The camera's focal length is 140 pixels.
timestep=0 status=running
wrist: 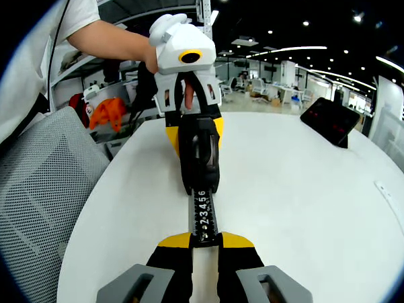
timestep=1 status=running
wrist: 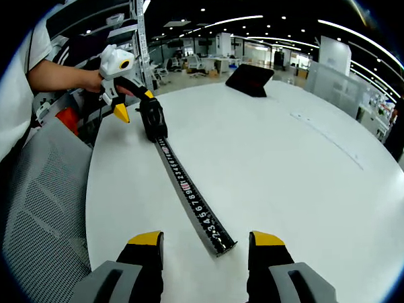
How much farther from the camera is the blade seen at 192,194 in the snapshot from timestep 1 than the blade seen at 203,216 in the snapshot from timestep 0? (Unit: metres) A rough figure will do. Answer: 0.05 m.
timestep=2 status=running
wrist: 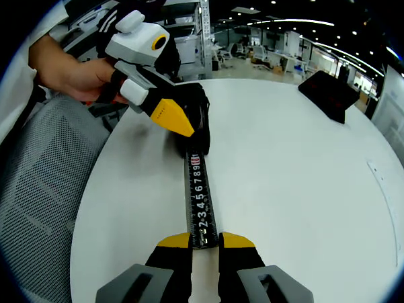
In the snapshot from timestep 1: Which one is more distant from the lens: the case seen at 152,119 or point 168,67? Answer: Point 168,67.
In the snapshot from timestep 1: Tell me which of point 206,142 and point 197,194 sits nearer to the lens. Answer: Point 197,194.
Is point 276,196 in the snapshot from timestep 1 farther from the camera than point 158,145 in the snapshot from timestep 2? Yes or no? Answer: No.
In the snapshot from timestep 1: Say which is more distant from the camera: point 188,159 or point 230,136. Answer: Point 230,136.
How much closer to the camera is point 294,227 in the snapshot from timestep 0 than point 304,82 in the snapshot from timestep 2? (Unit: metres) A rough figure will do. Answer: 0.27 m.
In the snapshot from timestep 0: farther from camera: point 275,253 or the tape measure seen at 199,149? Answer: The tape measure seen at 199,149.
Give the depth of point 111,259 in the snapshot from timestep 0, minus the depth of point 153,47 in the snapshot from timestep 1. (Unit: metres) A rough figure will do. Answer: -4.08 m.
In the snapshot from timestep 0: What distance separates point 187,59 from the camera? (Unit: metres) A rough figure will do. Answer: 0.14 m.
